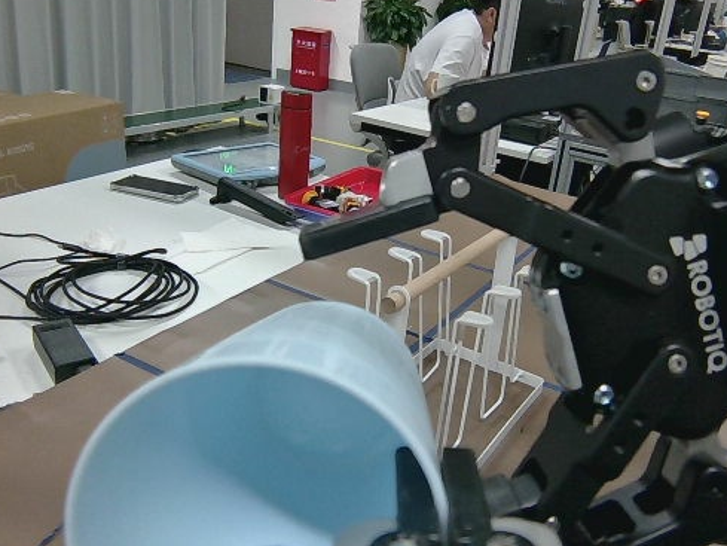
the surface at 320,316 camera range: 19.5 cm
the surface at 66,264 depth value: 107.1 cm
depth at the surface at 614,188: 18.4 cm
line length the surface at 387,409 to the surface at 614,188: 9.2 cm
